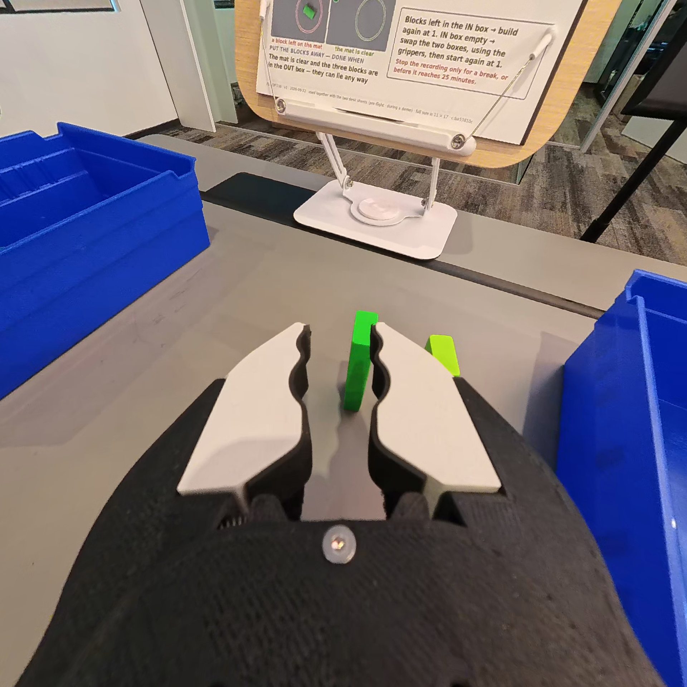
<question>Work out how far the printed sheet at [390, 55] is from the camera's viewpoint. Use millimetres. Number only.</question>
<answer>267</answer>
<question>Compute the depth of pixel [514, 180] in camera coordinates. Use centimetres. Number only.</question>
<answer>234.7</answer>
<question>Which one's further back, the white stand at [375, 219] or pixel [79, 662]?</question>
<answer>white stand at [375, 219]</answer>
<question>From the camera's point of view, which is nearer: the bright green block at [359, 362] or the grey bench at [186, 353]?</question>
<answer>bright green block</answer>
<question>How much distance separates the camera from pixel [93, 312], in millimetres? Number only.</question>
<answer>277</answer>
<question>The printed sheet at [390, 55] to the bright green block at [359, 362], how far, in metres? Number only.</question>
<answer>0.291</answer>
